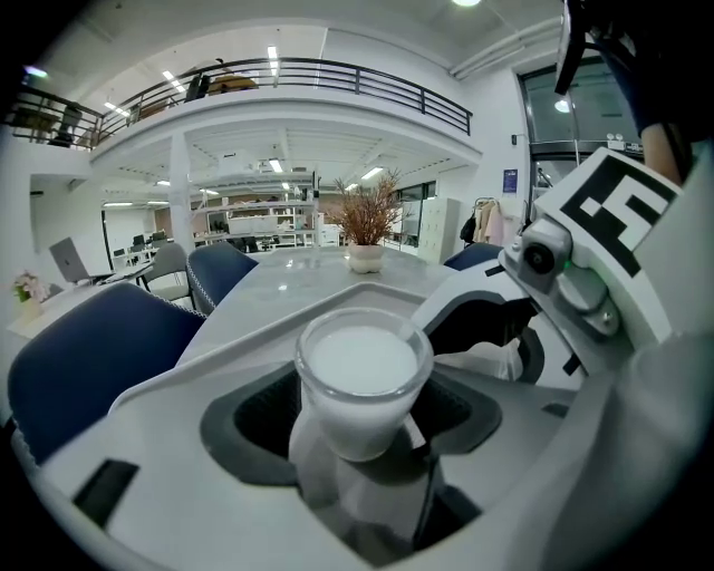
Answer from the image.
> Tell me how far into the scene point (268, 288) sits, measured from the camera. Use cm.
36.7 cm
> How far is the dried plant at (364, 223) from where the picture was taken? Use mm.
409 mm
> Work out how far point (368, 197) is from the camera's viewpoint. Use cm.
37.5 cm
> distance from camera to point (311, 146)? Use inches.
121.0 in
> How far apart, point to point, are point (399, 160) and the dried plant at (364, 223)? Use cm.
477.6 cm
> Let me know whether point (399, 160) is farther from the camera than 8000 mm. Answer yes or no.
No
